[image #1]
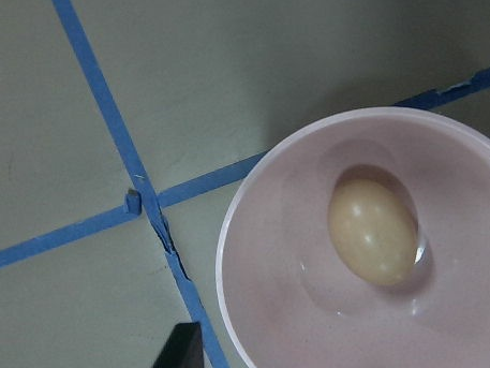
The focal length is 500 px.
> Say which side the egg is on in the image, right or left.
Right
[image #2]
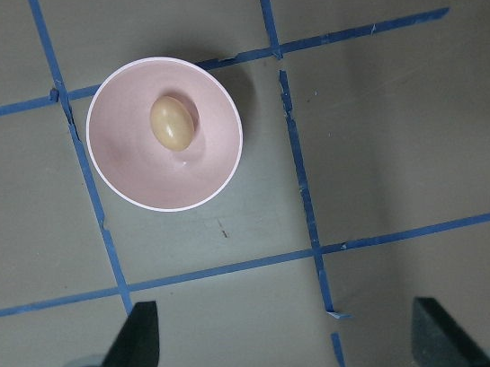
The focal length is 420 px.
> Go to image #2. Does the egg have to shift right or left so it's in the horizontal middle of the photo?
Right
